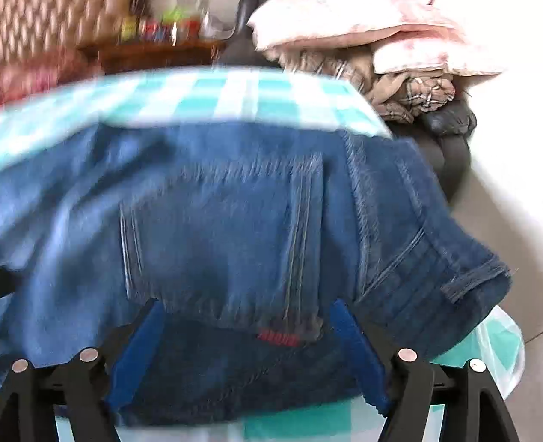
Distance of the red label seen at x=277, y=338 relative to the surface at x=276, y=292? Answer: I get 2.6 cm.
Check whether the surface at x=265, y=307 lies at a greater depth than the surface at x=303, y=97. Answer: no
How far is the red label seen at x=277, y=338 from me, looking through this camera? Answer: 12.3 cm from the camera.
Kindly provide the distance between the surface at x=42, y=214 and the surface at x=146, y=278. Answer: Around 13.6 cm.
